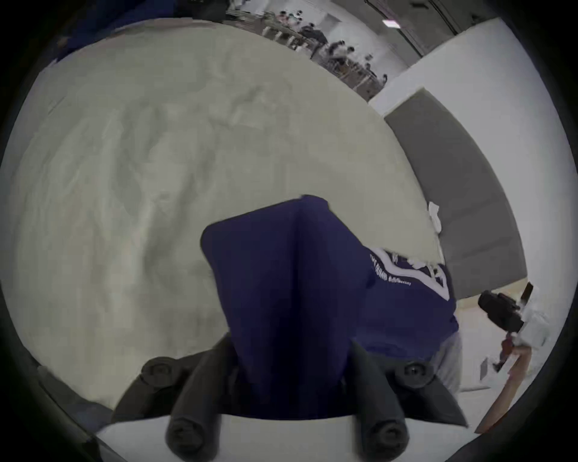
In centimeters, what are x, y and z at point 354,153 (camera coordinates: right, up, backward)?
(12.4, 14.8, -28.8)

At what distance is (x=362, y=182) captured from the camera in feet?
0.864

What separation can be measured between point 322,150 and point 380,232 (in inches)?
6.03

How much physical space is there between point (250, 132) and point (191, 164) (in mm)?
79

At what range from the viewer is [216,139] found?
14.0cm

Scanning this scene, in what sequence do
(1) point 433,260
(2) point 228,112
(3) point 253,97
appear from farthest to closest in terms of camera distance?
(1) point 433,260, (3) point 253,97, (2) point 228,112

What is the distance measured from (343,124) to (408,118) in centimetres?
79.7

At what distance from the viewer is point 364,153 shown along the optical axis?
1.050ft

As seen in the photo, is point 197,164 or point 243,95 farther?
point 243,95

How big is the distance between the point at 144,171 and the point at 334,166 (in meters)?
0.226

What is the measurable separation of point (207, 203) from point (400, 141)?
1.050 metres

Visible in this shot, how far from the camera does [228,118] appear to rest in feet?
0.506

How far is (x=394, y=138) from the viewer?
0.708m

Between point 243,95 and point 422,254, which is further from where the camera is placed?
point 422,254

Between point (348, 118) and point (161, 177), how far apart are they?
0.432 m

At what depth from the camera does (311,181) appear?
0.627 ft

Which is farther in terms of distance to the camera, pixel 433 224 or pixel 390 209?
pixel 433 224

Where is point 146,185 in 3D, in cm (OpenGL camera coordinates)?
(-10.6, 3.4, -9.5)

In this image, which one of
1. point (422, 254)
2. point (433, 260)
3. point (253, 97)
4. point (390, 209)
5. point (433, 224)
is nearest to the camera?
point (253, 97)

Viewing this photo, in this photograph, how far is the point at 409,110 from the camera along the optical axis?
67.8 centimetres

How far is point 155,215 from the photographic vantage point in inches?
3.74

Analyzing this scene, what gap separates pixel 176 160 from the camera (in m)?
0.114

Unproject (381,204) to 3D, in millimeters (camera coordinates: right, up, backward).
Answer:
(170, 51, -283)
